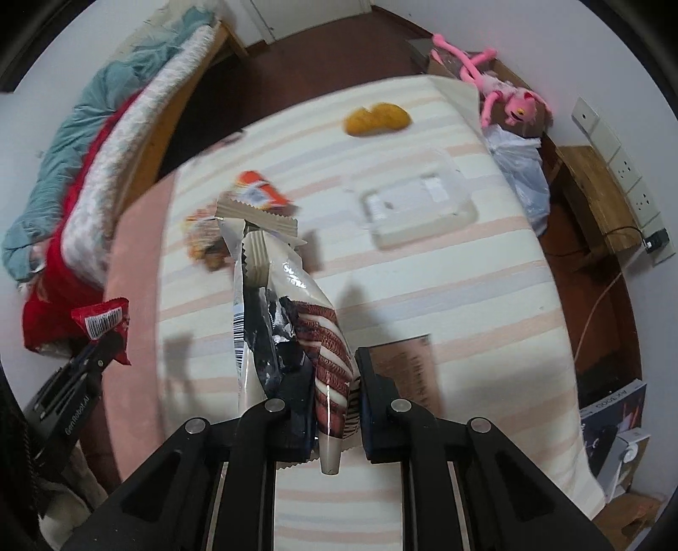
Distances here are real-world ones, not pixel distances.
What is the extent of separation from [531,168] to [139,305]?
833 millimetres

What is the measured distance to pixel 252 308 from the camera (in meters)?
0.099

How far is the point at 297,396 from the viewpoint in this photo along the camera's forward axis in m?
0.078

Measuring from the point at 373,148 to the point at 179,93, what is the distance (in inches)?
38.13

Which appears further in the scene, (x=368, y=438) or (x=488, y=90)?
(x=488, y=90)

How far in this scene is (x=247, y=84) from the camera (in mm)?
1179

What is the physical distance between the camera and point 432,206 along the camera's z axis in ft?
0.635

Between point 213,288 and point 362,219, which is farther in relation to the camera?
point 213,288

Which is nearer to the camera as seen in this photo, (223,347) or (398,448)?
(398,448)

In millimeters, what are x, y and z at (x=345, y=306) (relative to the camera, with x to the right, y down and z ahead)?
(6, 14, 194)

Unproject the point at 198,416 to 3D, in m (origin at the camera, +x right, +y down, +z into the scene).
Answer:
(-0.136, 0.126, 0.208)

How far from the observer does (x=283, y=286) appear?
98mm

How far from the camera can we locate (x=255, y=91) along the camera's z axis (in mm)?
1109

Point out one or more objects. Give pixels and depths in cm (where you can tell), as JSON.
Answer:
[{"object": "clear plastic tray", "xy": [418, 214]}, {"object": "pink plush toy", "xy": [500, 91], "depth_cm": 43.9}]

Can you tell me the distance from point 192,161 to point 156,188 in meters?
0.084

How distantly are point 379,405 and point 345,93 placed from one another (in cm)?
33.2

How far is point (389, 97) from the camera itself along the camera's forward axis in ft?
0.786

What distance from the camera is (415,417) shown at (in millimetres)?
67
